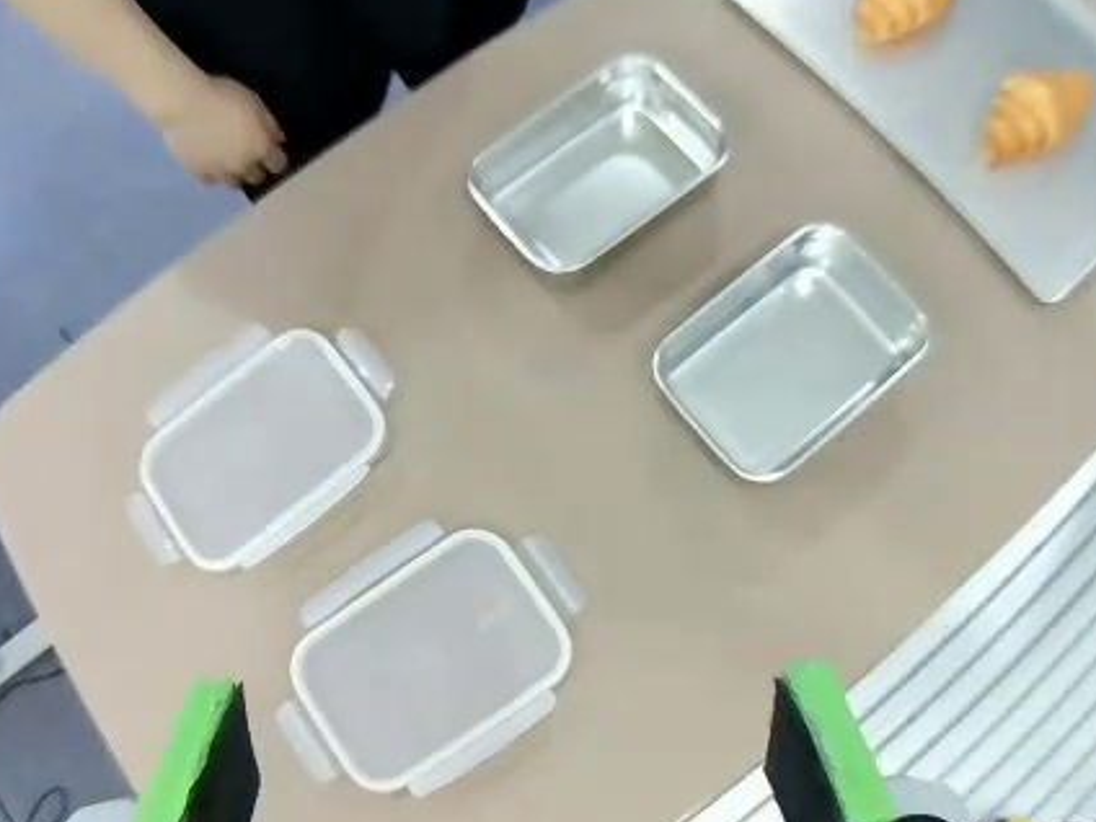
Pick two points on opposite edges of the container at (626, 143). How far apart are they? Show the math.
Real size ≈ 19.1 cm
Edge pixels: (502, 234), (695, 94)
Size in pixels = √((695 - 502)² + (234 - 94)²) = 238 px
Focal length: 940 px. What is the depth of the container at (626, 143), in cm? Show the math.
Depth = focal length · real size / size in pixels = 940 · 19.1 / 238 = 75.4 cm
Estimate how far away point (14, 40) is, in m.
2.035
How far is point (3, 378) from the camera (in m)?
1.779
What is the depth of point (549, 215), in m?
0.739
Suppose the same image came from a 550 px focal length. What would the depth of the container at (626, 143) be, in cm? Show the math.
Depth = focal length · real size / size in pixels = 550 · 19.1 / 238 = 44.1 cm
